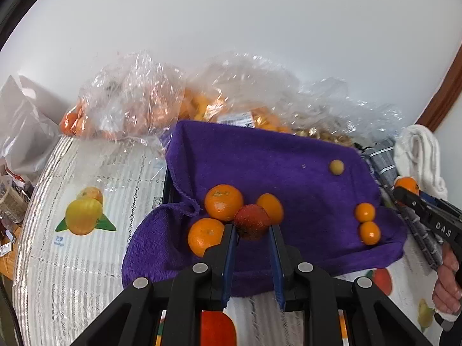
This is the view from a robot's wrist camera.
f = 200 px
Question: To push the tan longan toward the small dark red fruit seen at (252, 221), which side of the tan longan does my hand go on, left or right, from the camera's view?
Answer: right

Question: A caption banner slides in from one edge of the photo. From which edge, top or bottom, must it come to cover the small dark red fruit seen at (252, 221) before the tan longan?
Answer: bottom

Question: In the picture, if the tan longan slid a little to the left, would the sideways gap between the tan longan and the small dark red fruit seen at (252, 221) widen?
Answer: no

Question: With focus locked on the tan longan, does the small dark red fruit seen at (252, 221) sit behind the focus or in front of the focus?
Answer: in front of the focus

